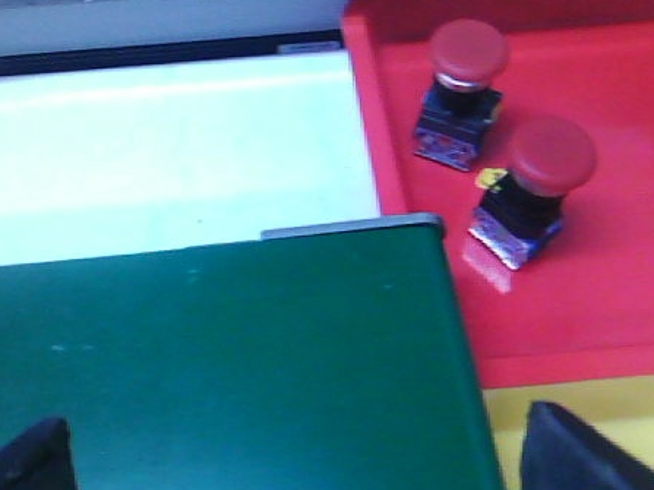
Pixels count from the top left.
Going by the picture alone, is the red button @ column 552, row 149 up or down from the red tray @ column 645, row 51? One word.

Down

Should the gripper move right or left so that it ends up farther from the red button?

Left

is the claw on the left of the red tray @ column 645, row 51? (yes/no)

Yes

